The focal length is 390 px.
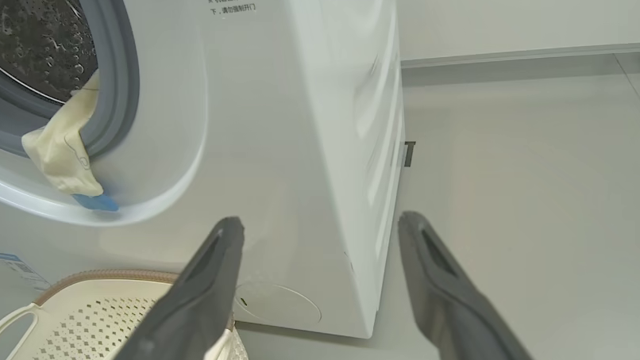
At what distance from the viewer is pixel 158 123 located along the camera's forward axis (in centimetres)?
33.1

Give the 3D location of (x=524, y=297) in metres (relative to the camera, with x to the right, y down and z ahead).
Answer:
(0.262, 0.152, 0.495)

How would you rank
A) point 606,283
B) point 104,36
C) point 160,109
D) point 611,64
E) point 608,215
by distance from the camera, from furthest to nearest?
point 611,64
point 608,215
point 606,283
point 160,109
point 104,36

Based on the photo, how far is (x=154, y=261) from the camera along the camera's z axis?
454 millimetres

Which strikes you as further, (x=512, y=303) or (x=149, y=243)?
(x=512, y=303)

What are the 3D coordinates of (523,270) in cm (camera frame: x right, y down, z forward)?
(27.5, 12.3, 52.2)

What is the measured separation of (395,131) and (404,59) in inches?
10.12

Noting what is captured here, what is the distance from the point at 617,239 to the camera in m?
0.528

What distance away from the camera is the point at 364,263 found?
1.334ft

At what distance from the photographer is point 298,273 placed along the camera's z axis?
1.299ft

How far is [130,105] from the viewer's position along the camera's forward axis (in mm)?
325

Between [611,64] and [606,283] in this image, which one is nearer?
[606,283]

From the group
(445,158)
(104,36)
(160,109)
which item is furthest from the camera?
(445,158)

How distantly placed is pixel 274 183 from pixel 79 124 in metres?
0.211

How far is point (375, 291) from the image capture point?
46.5cm

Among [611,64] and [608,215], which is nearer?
[608,215]

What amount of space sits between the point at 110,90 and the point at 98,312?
35.4cm

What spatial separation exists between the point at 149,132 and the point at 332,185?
172 mm

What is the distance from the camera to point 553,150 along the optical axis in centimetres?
68.1

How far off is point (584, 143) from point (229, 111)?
0.668 meters

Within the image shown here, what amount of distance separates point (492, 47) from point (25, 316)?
885 millimetres

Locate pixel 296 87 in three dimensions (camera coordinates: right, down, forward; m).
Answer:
(-0.015, -0.059, 0.248)

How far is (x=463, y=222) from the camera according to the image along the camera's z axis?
0.603m
